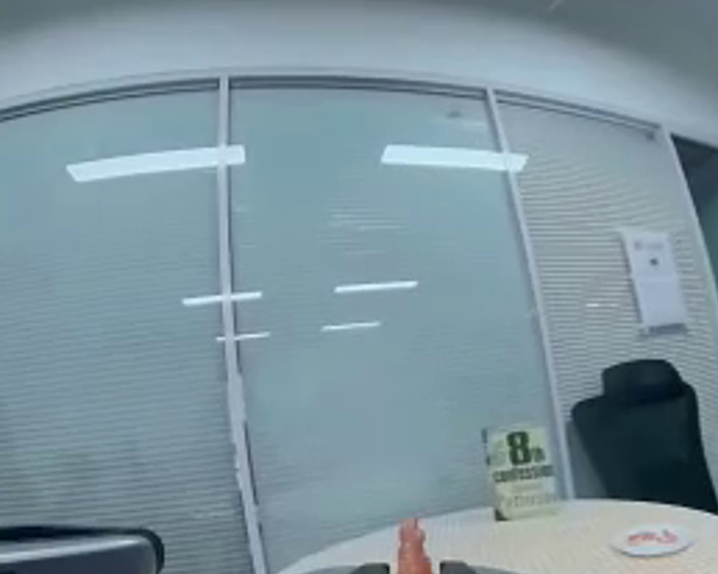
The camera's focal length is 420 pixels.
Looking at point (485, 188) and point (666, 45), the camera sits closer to point (485, 188).
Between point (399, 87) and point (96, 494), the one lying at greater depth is point (399, 87).
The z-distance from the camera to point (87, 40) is 1.6 meters.
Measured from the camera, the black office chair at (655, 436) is 1.2 meters away.
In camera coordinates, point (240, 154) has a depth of 1.5 meters.
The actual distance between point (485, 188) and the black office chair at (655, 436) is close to 1.1 meters.
